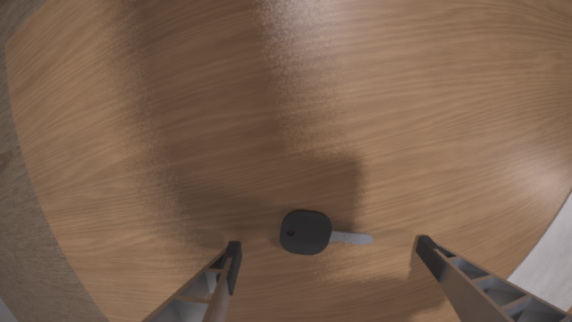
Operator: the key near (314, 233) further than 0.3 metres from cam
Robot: no
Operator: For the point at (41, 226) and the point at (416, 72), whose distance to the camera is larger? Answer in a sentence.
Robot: From the camera's viewpoint, the farther of the point at (41, 226) and the point at (416, 72) is the point at (41, 226).
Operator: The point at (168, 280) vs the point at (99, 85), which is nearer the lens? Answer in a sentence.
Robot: Of the point at (99, 85) and the point at (168, 280), the one nearer the lens is the point at (99, 85).
